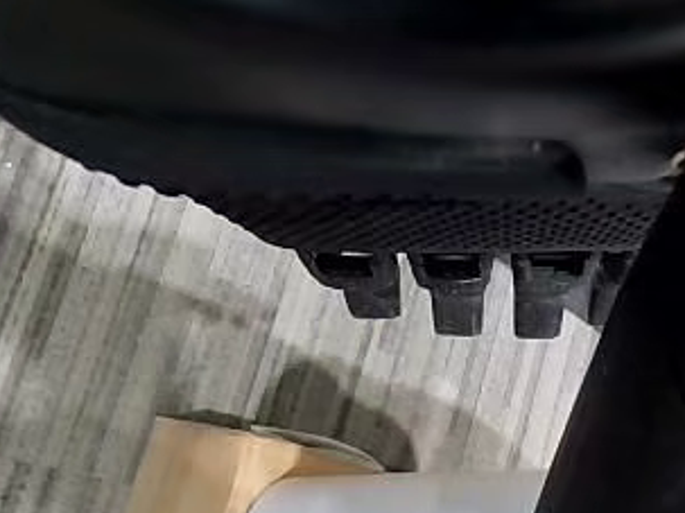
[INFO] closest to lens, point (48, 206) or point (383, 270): point (383, 270)
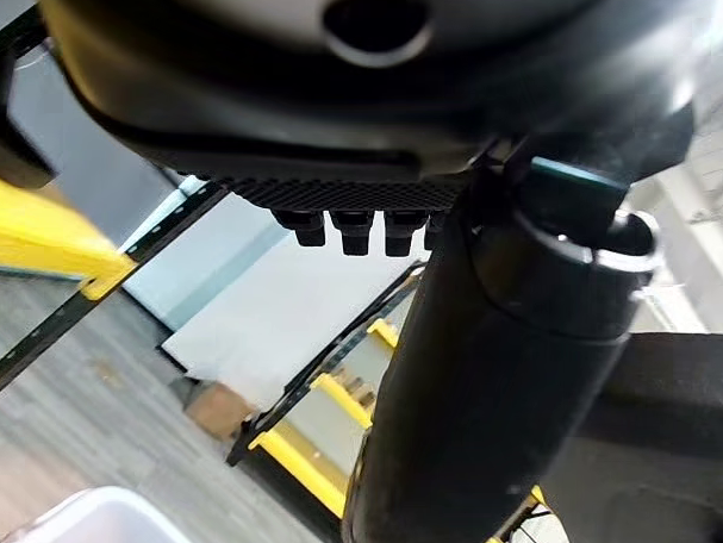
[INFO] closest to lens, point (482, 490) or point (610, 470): point (482, 490)
